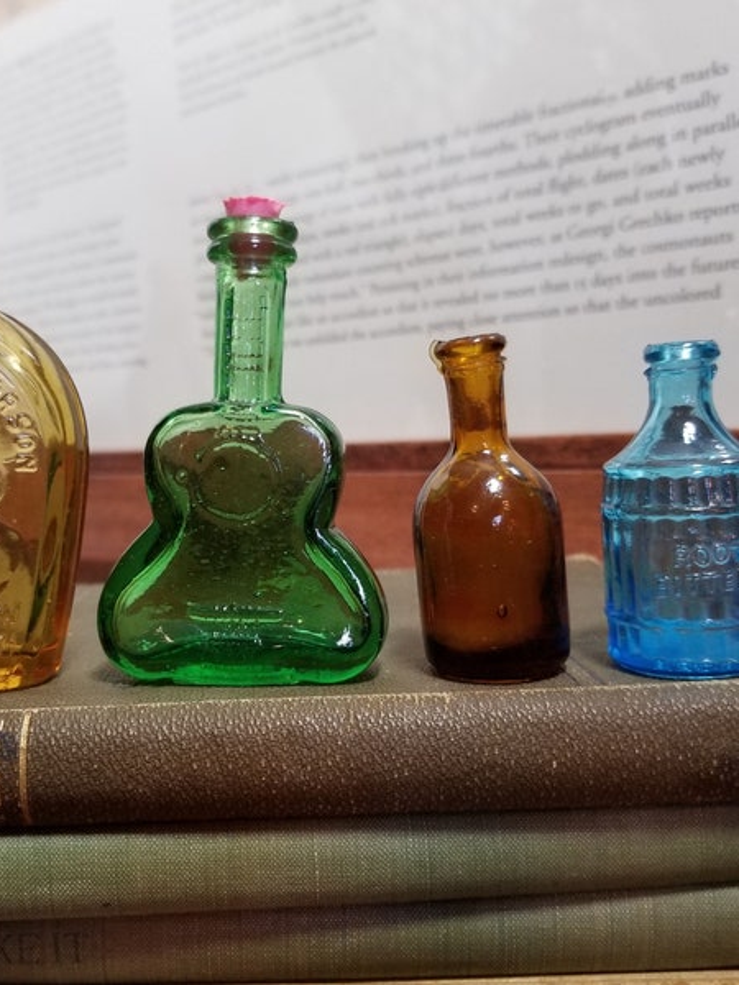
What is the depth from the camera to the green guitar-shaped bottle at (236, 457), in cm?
20.0
